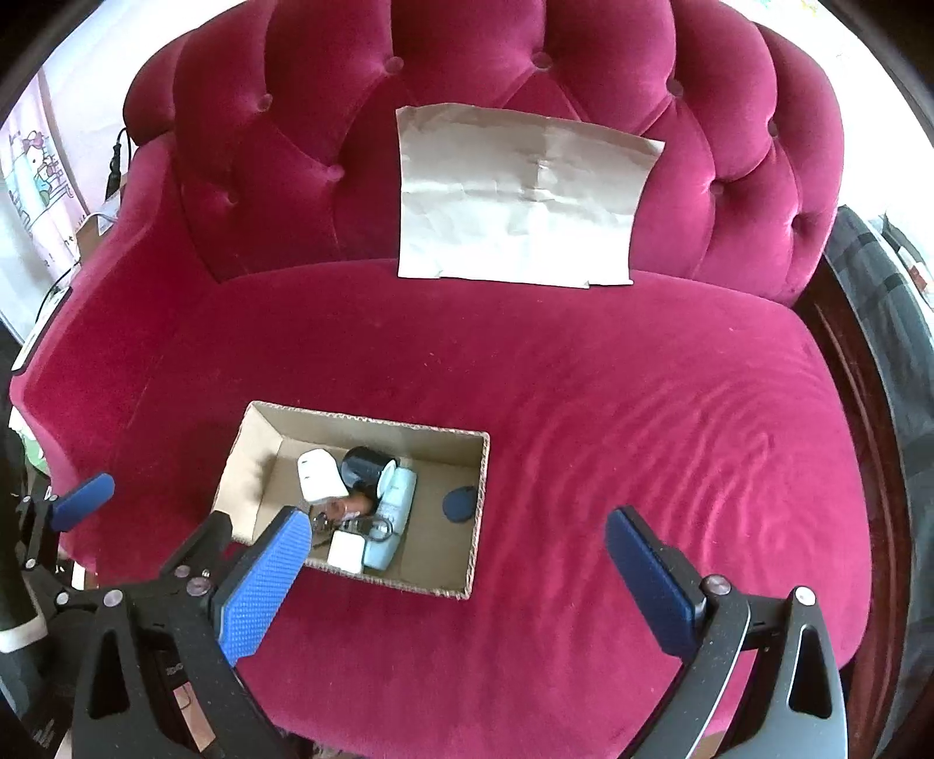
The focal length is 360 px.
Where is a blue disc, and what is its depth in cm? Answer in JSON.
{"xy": [459, 502], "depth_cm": 29.2}
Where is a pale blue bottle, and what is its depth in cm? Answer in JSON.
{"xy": [397, 508], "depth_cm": 27.6}
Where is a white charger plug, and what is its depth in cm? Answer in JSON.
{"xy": [319, 473], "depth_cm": 26.1}
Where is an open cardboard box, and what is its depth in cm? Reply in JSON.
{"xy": [374, 432], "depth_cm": 28.0}
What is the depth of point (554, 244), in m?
0.427
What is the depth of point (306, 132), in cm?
34.0
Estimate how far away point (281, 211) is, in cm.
42.3
